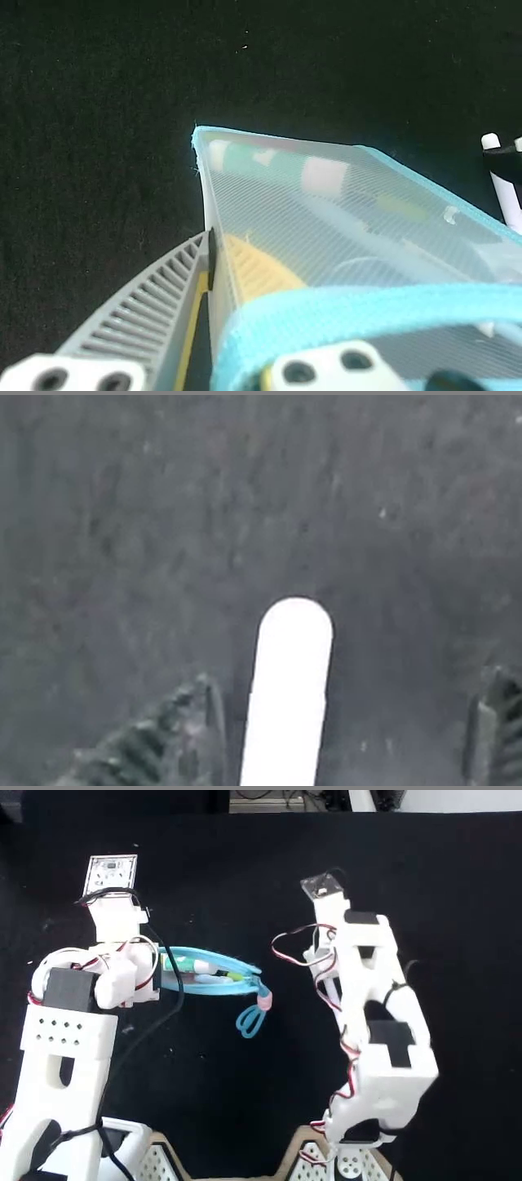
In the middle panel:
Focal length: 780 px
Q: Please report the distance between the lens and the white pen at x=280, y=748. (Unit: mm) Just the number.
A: 132
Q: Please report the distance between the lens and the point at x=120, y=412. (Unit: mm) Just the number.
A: 121
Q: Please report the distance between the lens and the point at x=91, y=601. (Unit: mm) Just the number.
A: 131
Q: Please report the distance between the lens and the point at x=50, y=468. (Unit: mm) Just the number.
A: 123
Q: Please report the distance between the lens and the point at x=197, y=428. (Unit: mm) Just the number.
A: 121
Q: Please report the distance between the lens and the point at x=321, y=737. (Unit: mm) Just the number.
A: 139
